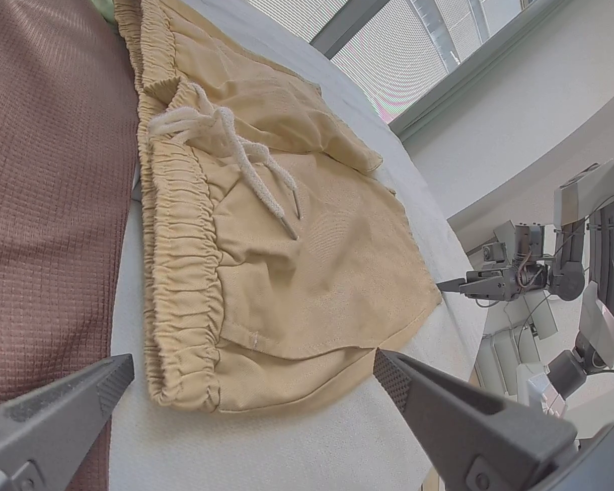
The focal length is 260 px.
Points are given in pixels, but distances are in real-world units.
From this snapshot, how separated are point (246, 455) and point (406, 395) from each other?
0.088 metres

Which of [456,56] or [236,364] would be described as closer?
[236,364]

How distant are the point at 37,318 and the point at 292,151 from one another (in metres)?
0.246

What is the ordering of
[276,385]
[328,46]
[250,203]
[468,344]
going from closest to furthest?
[276,385]
[250,203]
[468,344]
[328,46]

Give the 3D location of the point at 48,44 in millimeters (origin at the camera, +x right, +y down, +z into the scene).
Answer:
(-129, -107, 68)

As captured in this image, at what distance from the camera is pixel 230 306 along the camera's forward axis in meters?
0.112

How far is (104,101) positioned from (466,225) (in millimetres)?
2754

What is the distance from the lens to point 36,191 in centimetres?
6.2

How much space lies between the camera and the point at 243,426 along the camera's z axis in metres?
0.115

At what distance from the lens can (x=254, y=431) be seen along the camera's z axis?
0.119m

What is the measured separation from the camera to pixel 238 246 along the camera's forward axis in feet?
0.412

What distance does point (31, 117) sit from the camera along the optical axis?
61 millimetres

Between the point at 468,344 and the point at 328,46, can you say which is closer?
the point at 468,344

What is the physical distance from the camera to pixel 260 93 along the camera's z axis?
20.9 cm

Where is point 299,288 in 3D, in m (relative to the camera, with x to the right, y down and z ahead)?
(-0.005, 0.029, 0.176)

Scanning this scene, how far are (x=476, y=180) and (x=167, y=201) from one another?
2268 mm

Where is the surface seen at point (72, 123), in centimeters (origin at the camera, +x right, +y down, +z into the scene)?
(-10.5, -5.6, 8.0)

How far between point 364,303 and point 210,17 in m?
0.528

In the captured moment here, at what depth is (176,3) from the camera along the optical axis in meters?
0.164

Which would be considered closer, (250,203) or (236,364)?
(236,364)

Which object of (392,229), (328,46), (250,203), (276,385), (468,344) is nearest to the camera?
(276,385)

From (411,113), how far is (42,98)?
89.48 inches

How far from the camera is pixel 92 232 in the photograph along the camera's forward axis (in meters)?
0.084
